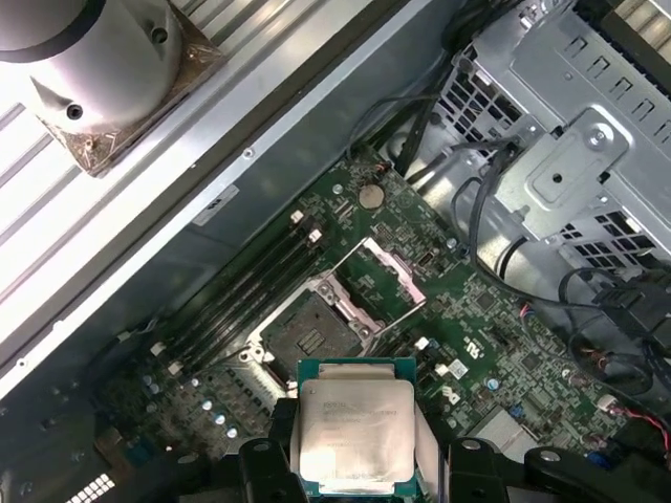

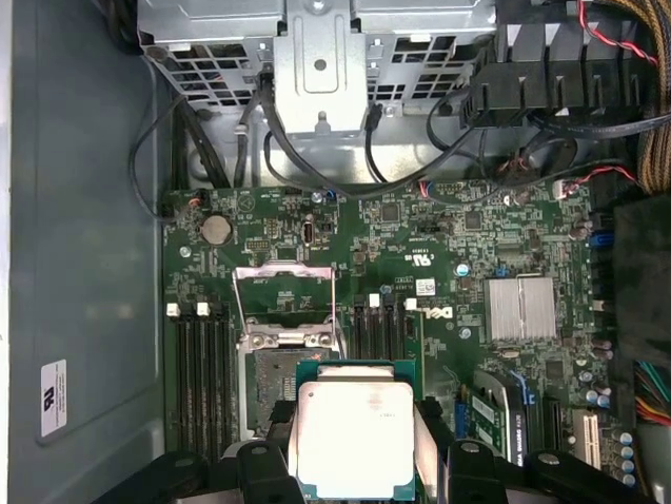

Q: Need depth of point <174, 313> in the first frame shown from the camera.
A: approx. 33.1 cm
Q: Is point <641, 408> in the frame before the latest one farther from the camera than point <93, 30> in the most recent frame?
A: yes
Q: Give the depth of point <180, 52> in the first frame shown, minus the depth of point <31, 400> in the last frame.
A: 18.8 cm
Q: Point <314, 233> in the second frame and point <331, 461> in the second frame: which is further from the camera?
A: point <314, 233> in the second frame
